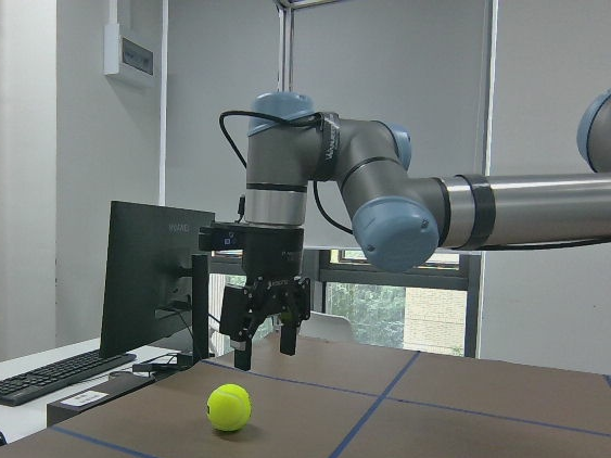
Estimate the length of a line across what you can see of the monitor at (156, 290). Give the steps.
Physical span ≈ 31.0 cm
Edge pixels: (154, 342), (160, 207)
Span in pixels = sqrt((160 - 154)^2 + (342 - 207)^2) = 135 px
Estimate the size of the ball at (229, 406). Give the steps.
Physical span ≈ 6.7 cm
Edge pixels: (229, 383), (229, 431)
Span in pixels = 431 - 383 = 48 px
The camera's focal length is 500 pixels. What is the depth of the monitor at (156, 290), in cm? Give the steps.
Depth = focal length * physical span / span in pixels = 500 * 31.0 / 135 = 114.8 cm
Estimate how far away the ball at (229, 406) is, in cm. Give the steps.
Depth = focal length * physical span / span in pixels = 500 * 6.7 / 48 = 69.8 cm
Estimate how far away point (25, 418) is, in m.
1.010
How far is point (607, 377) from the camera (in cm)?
106.2
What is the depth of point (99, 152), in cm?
240.0
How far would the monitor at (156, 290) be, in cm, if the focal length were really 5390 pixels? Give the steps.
Depth = focal length * physical span / span in pixels = 5390 * 31.0 / 135 = 1237.7 cm
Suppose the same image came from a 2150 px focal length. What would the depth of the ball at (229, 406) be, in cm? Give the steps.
Depth = focal length * physical span / span in pixels = 2150 * 6.7 / 48 = 300.1 cm
